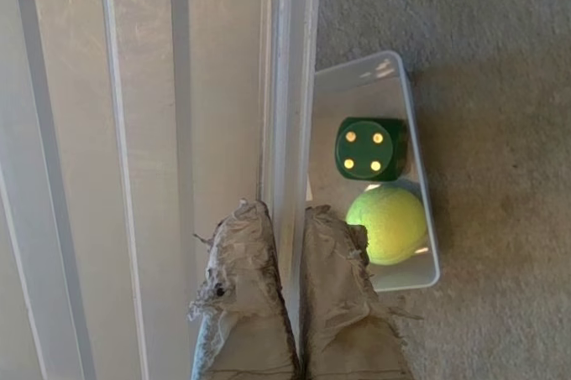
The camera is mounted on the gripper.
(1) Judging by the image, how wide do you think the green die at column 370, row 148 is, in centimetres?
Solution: 5.9 cm.
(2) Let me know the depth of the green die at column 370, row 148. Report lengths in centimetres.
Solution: 43.8 cm.
